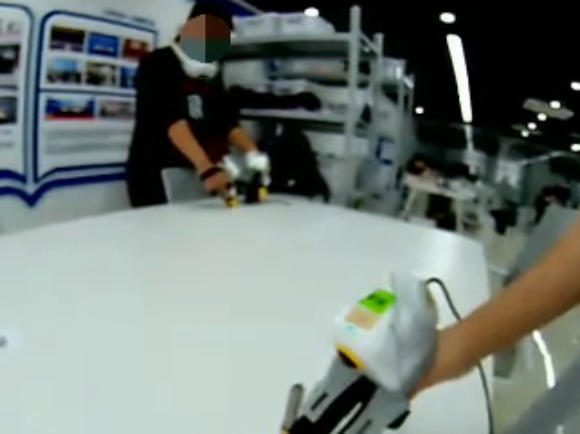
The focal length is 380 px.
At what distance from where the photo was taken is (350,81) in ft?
7.11

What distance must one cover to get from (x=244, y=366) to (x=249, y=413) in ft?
0.29

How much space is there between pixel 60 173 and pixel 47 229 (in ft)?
4.60

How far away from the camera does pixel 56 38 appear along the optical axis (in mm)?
1864

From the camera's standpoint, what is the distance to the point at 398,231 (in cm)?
145.5

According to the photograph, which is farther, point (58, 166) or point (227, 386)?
point (58, 166)

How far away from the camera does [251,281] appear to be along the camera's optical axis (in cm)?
74.5

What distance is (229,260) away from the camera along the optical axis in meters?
0.86

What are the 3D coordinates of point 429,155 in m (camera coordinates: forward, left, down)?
(5.307, -2.058, -0.932)

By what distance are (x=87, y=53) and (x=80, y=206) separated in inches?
41.43

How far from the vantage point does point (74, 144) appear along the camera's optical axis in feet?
7.07

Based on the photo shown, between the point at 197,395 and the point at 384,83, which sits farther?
the point at 384,83

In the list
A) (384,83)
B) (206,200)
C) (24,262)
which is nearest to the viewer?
(24,262)

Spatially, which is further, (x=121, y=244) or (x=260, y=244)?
(x=260, y=244)

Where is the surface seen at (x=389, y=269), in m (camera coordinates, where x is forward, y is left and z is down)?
(0.955, -0.260, 0.126)

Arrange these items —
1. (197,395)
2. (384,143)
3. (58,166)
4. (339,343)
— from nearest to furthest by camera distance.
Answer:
(339,343) → (197,395) → (58,166) → (384,143)

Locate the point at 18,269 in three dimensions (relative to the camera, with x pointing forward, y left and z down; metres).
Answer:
(0.638, 0.554, 0.092)

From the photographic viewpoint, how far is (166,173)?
1.51 m

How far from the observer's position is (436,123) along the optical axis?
5.23 m

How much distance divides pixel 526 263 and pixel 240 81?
3.00 m

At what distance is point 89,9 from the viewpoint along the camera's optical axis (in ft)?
6.61

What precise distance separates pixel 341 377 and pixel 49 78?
239.1cm

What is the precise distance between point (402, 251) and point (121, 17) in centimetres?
240.0
